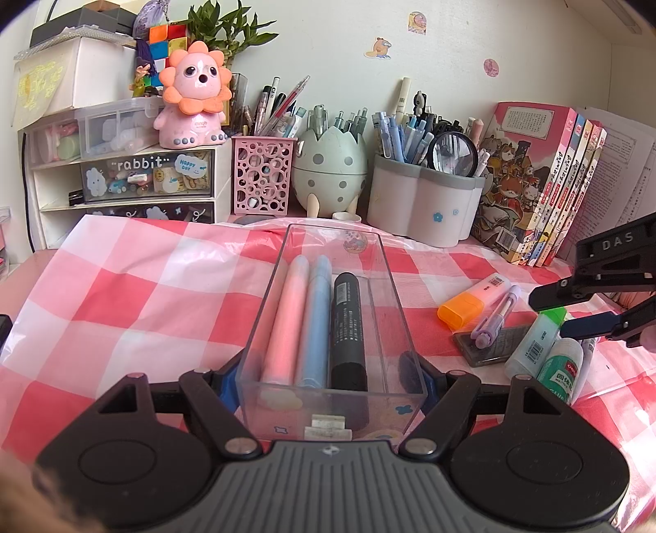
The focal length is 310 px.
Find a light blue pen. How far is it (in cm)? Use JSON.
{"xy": [315, 341], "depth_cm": 16.3}
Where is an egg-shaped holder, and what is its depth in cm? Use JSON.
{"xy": [329, 169], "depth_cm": 32.0}
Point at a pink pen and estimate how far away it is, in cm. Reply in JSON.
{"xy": [486, 332], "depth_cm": 18.9}
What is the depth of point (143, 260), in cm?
21.1
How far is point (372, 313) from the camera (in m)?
0.219
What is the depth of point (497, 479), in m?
0.047
